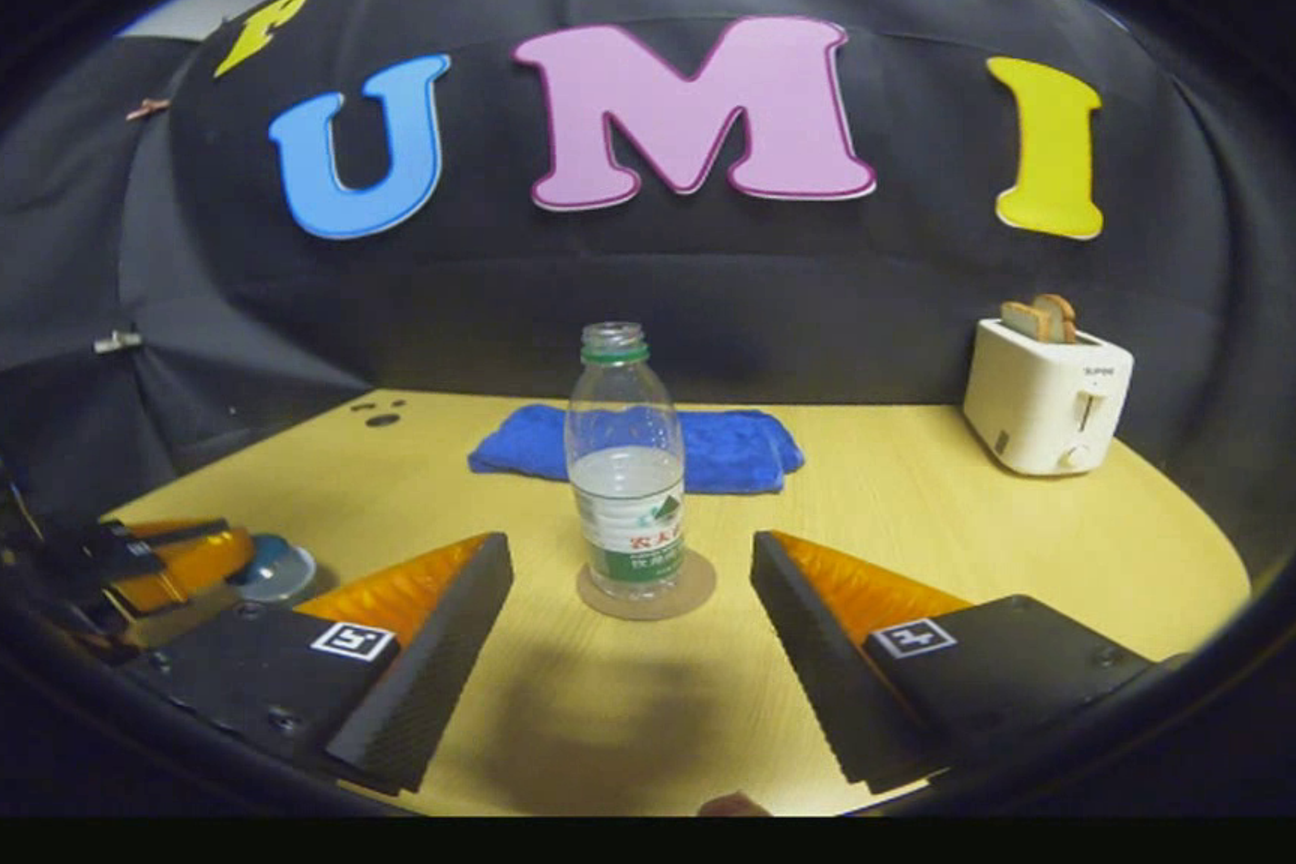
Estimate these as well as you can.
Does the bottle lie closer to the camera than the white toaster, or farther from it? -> Closer
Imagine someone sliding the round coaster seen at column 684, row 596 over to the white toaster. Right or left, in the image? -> Right
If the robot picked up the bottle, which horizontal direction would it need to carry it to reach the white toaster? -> Right
